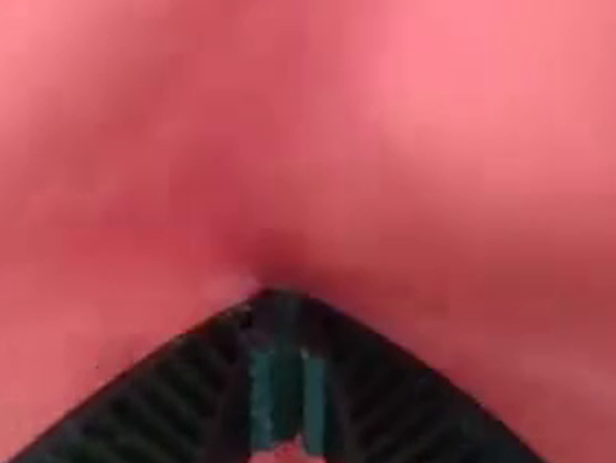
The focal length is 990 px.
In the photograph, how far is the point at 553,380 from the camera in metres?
0.128

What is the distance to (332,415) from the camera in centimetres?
11.3

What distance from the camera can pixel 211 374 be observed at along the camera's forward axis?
11.4cm

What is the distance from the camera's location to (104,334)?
133 millimetres

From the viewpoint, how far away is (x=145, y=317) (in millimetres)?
132

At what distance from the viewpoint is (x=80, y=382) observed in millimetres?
136

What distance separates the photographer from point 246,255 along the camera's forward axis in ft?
0.418

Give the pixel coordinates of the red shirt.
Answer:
[435, 47]

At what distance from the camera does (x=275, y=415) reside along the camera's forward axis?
0.121 meters
